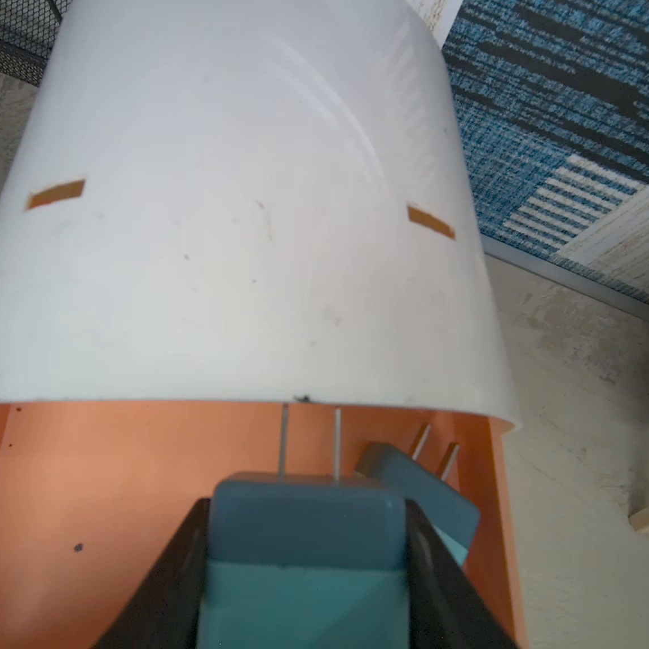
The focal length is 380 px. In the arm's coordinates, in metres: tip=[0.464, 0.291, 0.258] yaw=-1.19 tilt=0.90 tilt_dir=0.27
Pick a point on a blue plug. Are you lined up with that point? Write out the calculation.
Blue plug: pixel (301, 557)
Going straight down, the gripper lands at: (308, 524)
Offset right in the picture ≈ -0.003 m
Offset up in the picture ≈ -0.005 m
Picture right, in the arm's axes = (cos(yaw), sin(yaw)) = (cos(-1.19), sin(-1.19)) = (0.372, -0.928)
Picture up, in the arm's axes = (-sin(yaw), cos(yaw)) = (0.928, 0.372)
Move = offset right * picture right + offset up * picture up = -0.003 * (0.372, -0.928) + (-0.005) * (0.928, 0.372) = (-0.006, 0.001) m
Goal = tip + move = (0.464, 0.291) + (-0.006, 0.001) = (0.458, 0.292) m
Distance to move = sqrt((-0.006)^2 + 0.001^2) = 0.006 m
Lined up (within 0.02 m)? 0.006 < 0.02, so yes
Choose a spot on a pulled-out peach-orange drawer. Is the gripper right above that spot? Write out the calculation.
Pulled-out peach-orange drawer: pixel (98, 488)
Going straight down, the gripper lands at: (308, 524)
Offset right in the picture ≈ -0.072 m
Offset up in the picture ≈ 0.007 m
Picture right, in the arm's axes = (cos(yaw), sin(yaw)) = (cos(-1.19), sin(-1.19)) = (0.372, -0.928)
Picture up, in the arm's axes = (-sin(yaw), cos(yaw)) = (0.928, 0.372)
Move = offset right * picture right + offset up * picture up = -0.072 * (0.372, -0.928) + 0.007 * (0.928, 0.372) = (-0.020, 0.069) m
Goal = tip + move = (0.464, 0.291) + (-0.020, 0.069) = (0.444, 0.360) m
Distance to move = sqrt((-0.020)^2 + 0.069^2) = 0.072 m
Lined up (within 0.02 m)? 0.072 >= 0.02, so no
